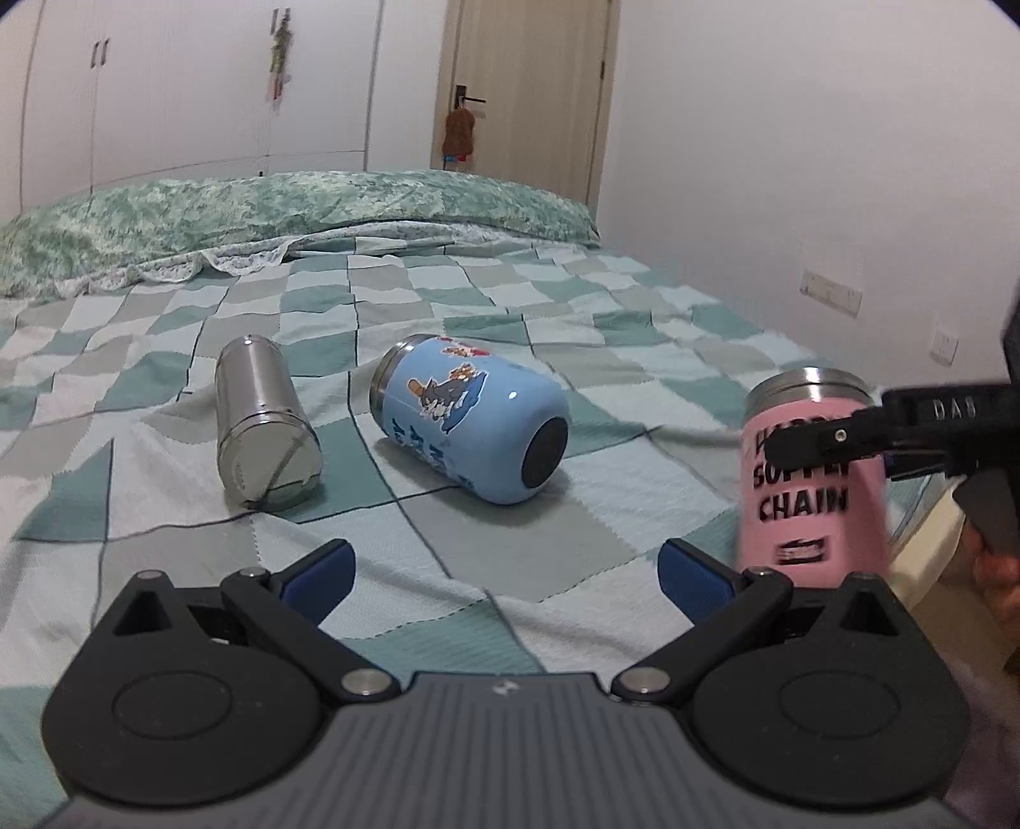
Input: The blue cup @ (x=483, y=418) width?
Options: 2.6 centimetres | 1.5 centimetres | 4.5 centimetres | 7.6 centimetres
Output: 7.6 centimetres
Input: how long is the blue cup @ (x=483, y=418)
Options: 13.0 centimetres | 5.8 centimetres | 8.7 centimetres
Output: 13.0 centimetres
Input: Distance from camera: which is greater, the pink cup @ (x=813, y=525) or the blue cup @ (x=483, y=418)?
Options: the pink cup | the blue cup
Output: the blue cup
